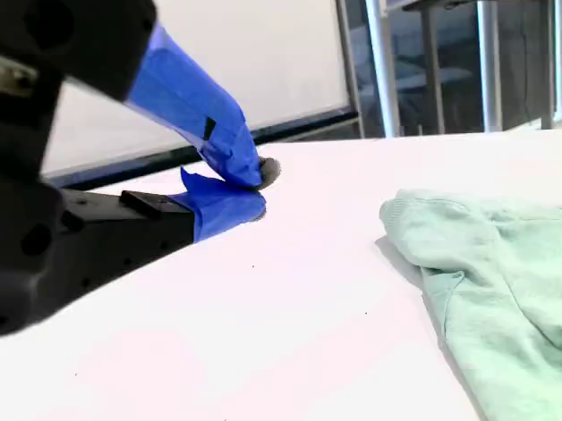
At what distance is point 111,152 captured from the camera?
848mm

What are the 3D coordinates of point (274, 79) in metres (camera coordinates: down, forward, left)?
(-0.382, 1.028, 0.019)

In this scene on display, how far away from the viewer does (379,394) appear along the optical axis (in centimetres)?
13.9

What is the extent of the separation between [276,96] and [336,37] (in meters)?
0.29

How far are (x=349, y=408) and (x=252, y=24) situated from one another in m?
1.02

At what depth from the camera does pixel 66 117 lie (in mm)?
790

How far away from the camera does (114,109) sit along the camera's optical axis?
0.83 metres

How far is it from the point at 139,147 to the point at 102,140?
0.271 ft

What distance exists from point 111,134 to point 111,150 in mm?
38

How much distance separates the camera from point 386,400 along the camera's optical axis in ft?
0.45

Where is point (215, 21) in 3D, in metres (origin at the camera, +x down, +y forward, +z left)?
(-0.490, 0.917, 0.170)

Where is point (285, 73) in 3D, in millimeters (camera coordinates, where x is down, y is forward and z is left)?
(-403, 1042, -14)

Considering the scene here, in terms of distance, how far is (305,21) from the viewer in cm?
103.8

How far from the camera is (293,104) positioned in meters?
1.07

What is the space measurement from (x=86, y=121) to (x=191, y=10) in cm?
37.7

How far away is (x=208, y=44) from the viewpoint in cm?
91.9

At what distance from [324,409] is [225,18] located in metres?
0.99

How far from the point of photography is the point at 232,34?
944 millimetres
